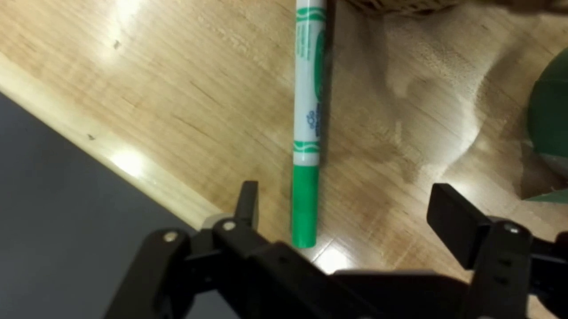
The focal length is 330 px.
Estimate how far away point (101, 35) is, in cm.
18.5
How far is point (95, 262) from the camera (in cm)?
21.4
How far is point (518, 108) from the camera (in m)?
0.177
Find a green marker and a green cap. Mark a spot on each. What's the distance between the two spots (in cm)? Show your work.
Green marker: at (308, 133), depth ≈ 17.2 cm
Green cap: at (306, 173), depth ≈ 17.7 cm
Gap in the image plane ≈ 2.1 cm
Depth gap = 17.7 - 17.2 = 0.5 cm
Straight-line distance = √(gap in the image plane² + depth gap²) = √(2.1² + 0.5²) = 2.2 cm
